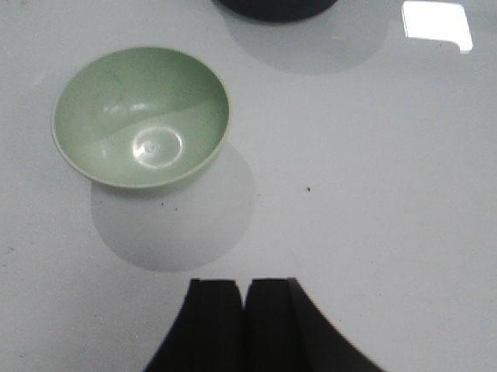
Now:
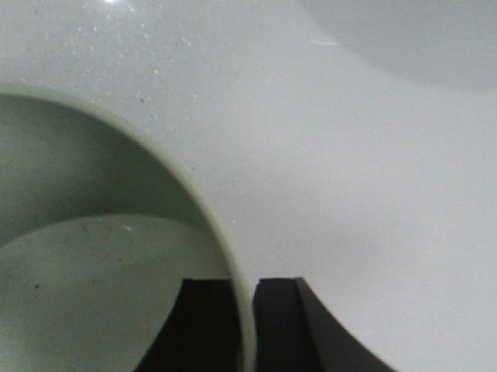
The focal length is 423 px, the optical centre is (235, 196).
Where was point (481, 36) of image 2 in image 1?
[317, 56]
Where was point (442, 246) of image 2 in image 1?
[307, 128]
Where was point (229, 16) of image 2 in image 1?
[214, 51]
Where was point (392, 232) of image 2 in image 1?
[285, 123]
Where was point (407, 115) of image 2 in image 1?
[288, 83]
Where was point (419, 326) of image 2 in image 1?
[299, 157]
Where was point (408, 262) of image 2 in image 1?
[292, 133]
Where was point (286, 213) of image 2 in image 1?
[239, 116]
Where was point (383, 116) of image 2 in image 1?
[278, 83]
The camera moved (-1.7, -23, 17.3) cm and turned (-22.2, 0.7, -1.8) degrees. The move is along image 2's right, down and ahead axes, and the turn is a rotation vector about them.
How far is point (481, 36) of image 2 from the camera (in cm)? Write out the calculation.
In image 1: (317, 56)
Lens distortion: small
With the camera's turn undone = (317, 56) rotated by (22.2, -0.7, 1.8) degrees = (340, -161)
Disparity in y = -161 - 36 = -197 px
Pixels from centre = -161 - 196 = -357 px
Depth = (focal length * move down - pixels from centre * move ahead) / disparity = (423 * (-23) - (-357) * 17.3) / (-197) = (-9729 - (-6176.1)) / (-197) = -3552.9 / (-197) = 18.0 cm
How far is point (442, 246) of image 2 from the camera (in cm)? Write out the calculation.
In image 1: (307, 128)
Lens distortion: small
With the camera's turn undone = (307, 128) rotated by (22.2, -0.7, 1.8) degrees = (318, -58)
Disparity in y = -58 - 246 = -304 px
Pixels from centre = -58 - 196 = -254 px
Depth = (focal length * move down - pixels from centre * move ahead) / disparity = (423 * (-23) - (-254) * 17.3) / (-304) = (-9729 - (-4394.2)) / (-304) = -5334.8 / (-304) = 17.5 cm
